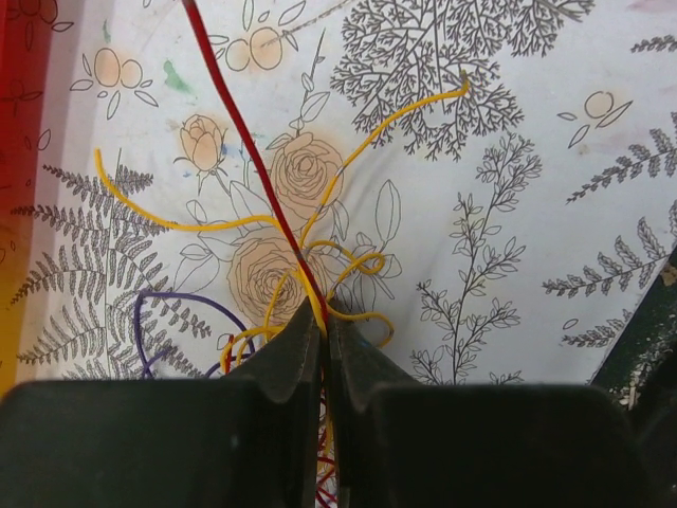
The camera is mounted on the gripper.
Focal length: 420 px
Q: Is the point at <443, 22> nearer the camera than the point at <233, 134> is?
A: yes
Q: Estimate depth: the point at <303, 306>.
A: Depth: 13.1cm.
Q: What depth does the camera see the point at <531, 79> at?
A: It's about 11.9cm away.
